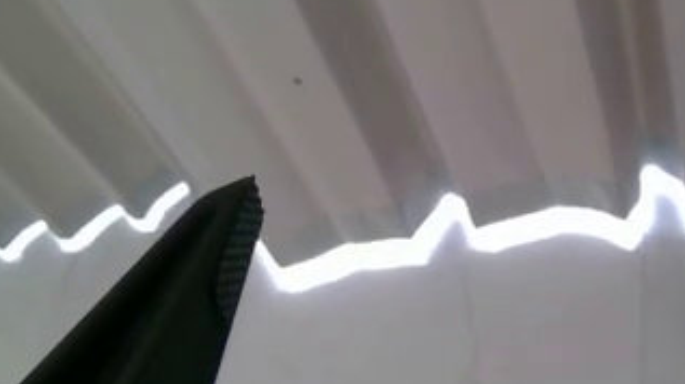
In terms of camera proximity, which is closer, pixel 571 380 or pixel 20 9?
pixel 571 380

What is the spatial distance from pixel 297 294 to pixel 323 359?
15.8 centimetres

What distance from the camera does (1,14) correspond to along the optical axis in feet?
4.218

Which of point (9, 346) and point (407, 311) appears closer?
point (407, 311)

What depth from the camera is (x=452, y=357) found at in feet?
3.489

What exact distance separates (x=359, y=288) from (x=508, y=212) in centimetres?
29.3

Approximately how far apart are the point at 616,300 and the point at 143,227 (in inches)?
39.23

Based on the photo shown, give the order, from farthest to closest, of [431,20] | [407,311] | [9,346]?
1. [9,346]
2. [407,311]
3. [431,20]

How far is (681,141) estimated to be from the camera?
943 mm

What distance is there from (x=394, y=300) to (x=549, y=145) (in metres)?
0.373

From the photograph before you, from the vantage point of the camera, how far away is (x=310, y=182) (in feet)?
3.819

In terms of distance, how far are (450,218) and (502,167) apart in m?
0.163

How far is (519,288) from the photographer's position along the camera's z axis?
1.089 meters

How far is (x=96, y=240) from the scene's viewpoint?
161.7cm

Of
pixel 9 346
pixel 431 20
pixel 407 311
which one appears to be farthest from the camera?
pixel 9 346

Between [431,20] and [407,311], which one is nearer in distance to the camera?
[431,20]

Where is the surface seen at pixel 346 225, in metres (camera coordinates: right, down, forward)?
(0.012, 0.057, 1.215)

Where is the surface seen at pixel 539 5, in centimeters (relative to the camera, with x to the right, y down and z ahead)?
(25.1, -24.0, 87.7)

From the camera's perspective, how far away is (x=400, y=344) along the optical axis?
111.9 centimetres

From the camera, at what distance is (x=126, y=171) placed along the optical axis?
5.060 ft

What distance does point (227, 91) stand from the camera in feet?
3.589

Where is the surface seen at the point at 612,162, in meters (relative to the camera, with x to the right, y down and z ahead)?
(0.407, -0.045, 1.014)

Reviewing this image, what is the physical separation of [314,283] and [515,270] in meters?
0.369
